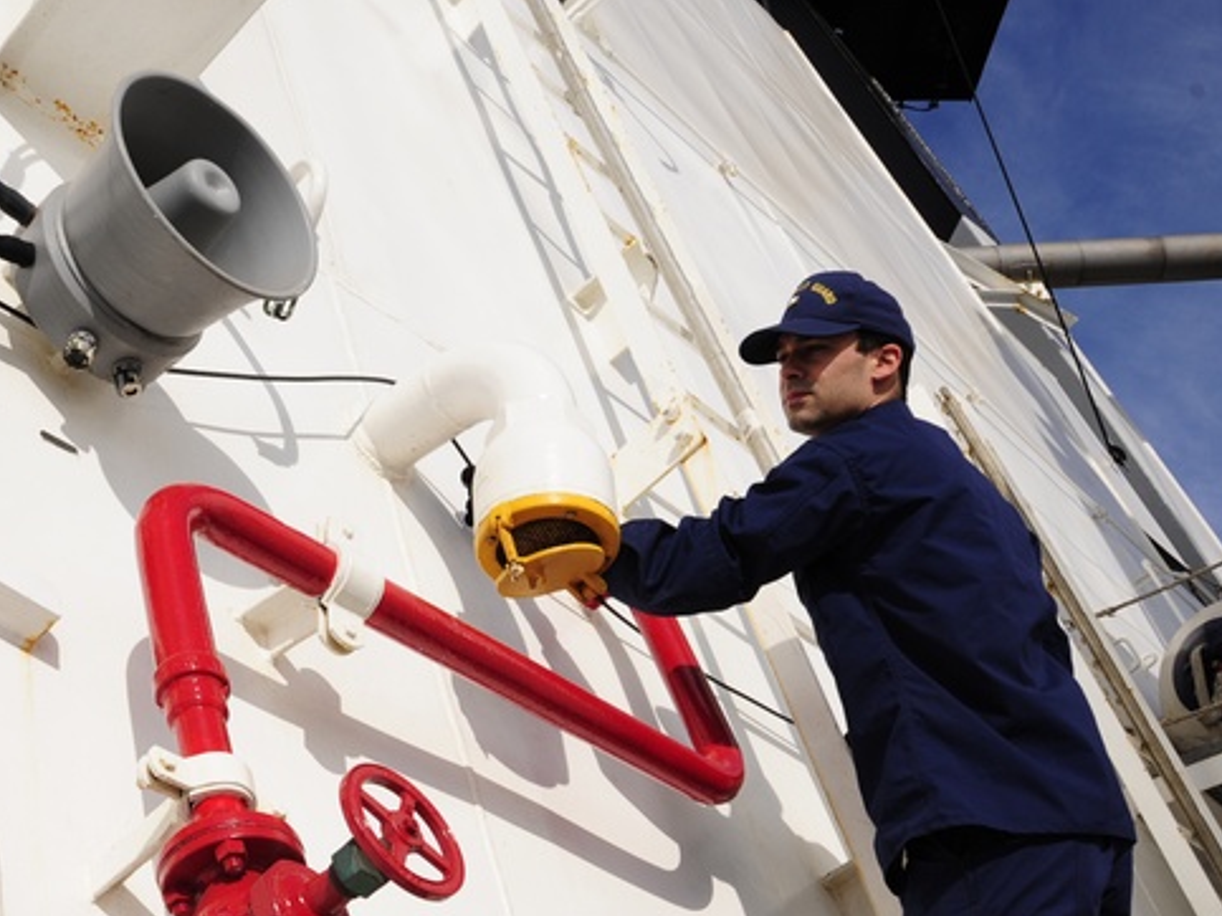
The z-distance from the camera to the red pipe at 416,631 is 9.8 feet.
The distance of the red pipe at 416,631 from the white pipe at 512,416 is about 1.3 feet.
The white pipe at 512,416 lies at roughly 10.4 feet from the camera.
